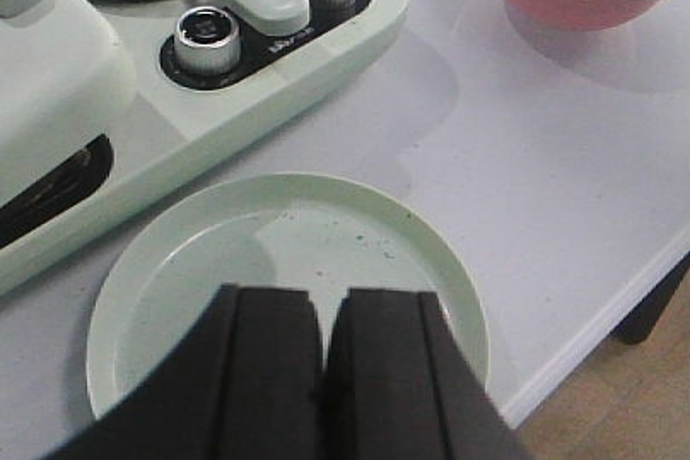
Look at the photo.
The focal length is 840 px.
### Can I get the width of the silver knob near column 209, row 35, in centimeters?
Probably around 3.2 centimeters.

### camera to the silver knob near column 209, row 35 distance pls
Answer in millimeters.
About 426 millimeters.

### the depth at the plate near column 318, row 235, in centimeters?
About 44.1 centimeters.

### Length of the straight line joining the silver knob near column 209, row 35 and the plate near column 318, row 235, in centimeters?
About 11.8 centimeters.

